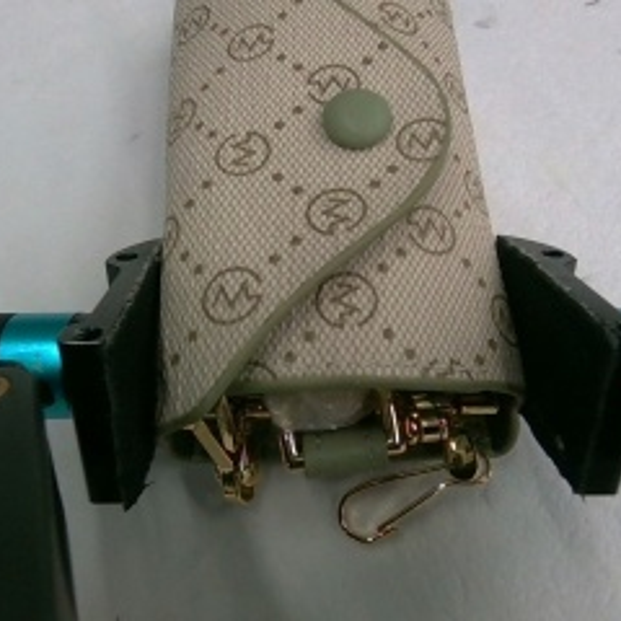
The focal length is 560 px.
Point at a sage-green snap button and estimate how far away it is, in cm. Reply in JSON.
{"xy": [355, 109], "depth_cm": 8.6}
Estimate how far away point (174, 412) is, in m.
0.08
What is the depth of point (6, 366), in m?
0.07
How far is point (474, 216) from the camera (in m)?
0.09
